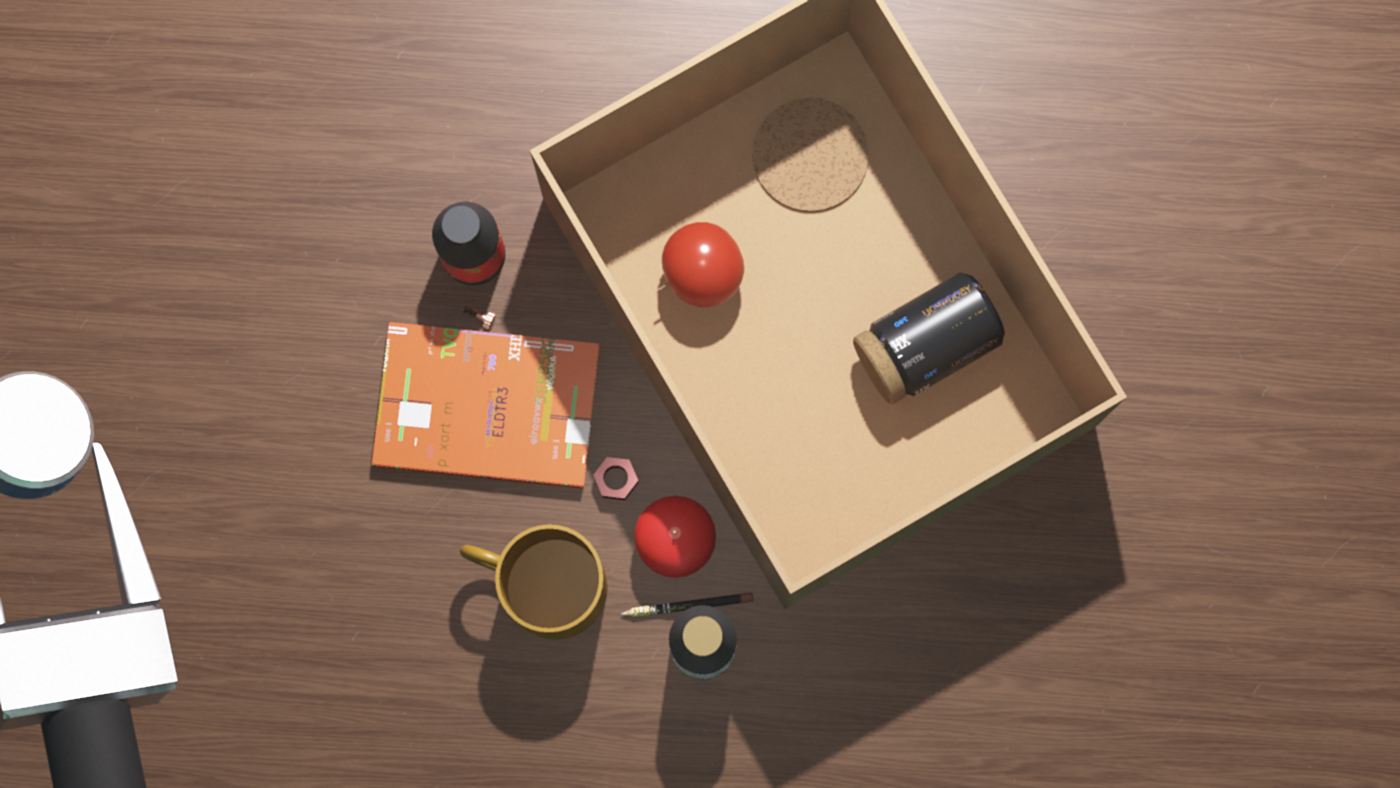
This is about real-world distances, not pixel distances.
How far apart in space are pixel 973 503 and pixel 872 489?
0.08 metres

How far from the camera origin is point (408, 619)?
2.24m

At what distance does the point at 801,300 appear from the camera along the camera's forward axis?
2.28 metres

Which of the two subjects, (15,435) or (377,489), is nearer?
(15,435)

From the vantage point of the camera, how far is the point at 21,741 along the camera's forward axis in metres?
2.23

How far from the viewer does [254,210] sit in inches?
90.22

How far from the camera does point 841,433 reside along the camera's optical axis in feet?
7.41

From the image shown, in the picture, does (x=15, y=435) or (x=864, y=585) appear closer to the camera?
(x=15, y=435)

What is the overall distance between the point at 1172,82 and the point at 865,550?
1.705ft

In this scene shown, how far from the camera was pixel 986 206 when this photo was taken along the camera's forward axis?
217.0 cm

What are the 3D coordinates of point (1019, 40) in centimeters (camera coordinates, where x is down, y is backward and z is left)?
(-30.0, -231.1, -27.1)

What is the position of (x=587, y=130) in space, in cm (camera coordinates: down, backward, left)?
(-20.7, -214.2, 8.8)

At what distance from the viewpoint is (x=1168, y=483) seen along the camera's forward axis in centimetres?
225.5

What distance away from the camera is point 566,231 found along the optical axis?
2.24 metres

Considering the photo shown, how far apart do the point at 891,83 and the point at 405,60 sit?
1.353ft

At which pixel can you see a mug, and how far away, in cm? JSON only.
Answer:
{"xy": [547, 580], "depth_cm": 224.1}

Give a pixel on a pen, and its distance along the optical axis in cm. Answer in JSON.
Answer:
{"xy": [689, 604], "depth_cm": 223.4}

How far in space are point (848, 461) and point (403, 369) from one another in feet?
1.23
